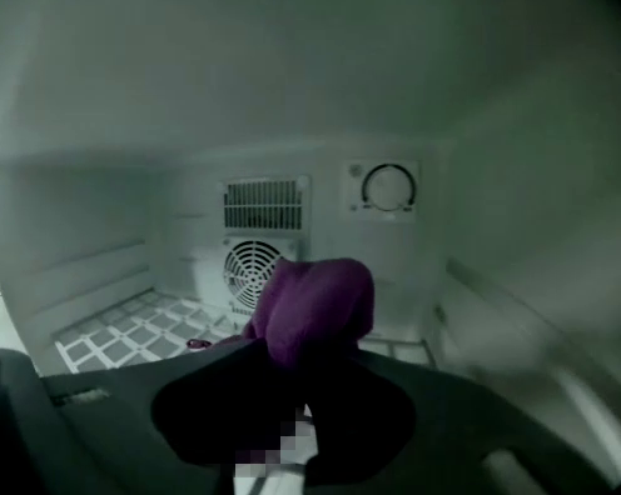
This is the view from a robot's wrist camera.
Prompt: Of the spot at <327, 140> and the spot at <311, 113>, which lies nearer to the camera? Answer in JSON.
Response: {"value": "spot at <311, 113>"}

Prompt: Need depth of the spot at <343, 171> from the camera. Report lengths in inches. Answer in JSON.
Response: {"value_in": 5.8}

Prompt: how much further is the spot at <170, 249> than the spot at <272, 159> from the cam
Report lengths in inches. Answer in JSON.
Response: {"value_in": 2.1}

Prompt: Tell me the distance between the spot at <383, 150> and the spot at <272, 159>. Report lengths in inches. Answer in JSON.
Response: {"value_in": 3.7}

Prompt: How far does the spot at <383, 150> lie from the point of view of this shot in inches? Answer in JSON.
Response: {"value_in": 5.3}

